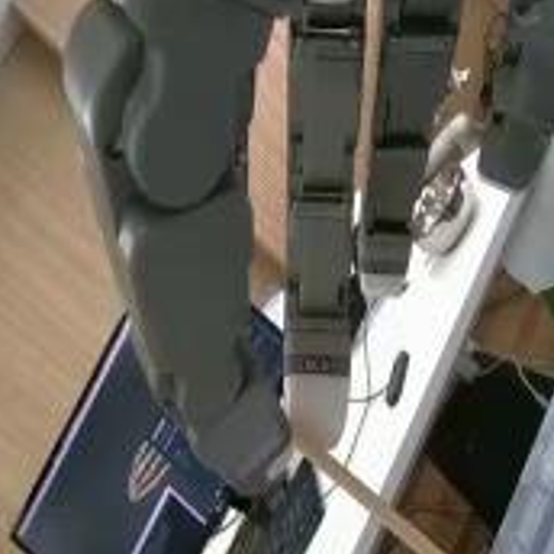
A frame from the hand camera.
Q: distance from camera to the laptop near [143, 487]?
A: 0.850 m
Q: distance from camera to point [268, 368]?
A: 0.851 m
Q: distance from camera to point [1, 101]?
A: 2.429 m
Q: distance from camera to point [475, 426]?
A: 0.818 m
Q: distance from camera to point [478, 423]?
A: 0.816 m
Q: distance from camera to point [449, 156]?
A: 2.554 m
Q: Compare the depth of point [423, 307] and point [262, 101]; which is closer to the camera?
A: point [423, 307]
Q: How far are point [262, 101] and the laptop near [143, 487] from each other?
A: 1.999 m
